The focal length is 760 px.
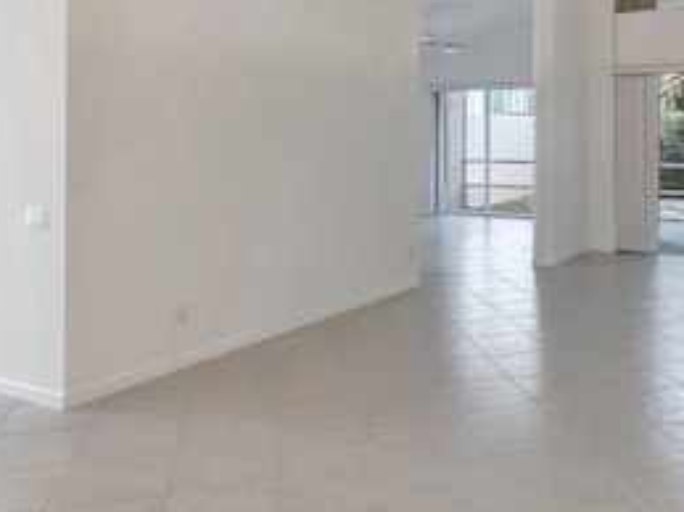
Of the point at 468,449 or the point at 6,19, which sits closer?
the point at 468,449

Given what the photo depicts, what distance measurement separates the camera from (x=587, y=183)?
8.14 metres

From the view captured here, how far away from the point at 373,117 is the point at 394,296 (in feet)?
4.81

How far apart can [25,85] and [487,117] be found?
9409mm

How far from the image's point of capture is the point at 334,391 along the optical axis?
4.20m

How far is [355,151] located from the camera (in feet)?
19.3

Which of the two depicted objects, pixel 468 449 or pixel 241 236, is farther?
pixel 241 236

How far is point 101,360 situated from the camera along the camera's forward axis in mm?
4327

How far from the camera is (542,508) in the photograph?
283 centimetres

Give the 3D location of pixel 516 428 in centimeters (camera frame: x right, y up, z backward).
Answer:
(81, -77, -355)

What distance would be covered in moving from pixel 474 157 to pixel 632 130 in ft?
16.3

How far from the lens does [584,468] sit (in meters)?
3.10

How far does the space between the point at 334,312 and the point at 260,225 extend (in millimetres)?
1024

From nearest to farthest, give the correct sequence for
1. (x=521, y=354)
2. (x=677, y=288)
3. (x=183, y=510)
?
(x=183, y=510) < (x=521, y=354) < (x=677, y=288)

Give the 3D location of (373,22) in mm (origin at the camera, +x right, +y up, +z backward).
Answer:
(251, 1838, -5882)

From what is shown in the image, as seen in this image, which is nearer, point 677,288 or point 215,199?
point 215,199

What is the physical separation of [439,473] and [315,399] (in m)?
1.07

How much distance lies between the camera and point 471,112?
12645mm

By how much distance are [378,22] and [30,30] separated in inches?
107

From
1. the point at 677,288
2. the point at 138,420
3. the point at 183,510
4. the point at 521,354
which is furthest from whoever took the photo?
the point at 677,288

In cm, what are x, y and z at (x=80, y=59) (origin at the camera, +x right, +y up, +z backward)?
(-125, 99, -397)

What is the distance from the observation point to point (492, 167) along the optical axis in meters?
12.6

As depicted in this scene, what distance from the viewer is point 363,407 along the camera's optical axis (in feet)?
13.0
